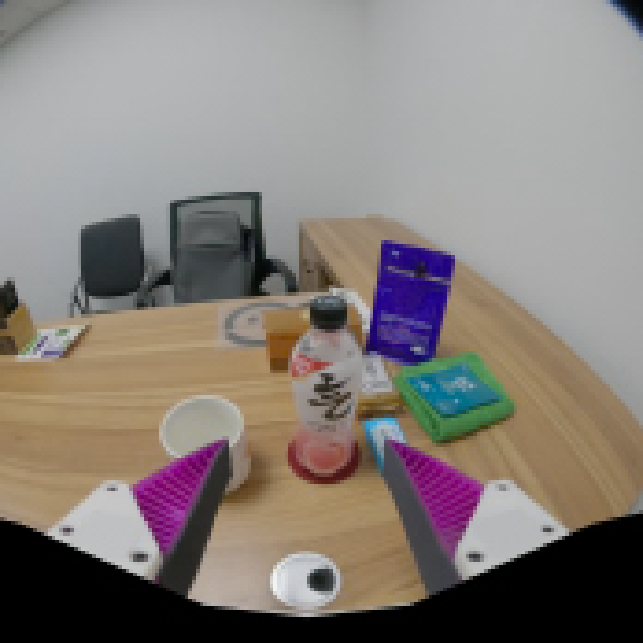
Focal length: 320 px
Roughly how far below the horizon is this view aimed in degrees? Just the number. 31
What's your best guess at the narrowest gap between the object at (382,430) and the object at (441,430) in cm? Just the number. 3.5
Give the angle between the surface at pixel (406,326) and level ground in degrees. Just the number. 77
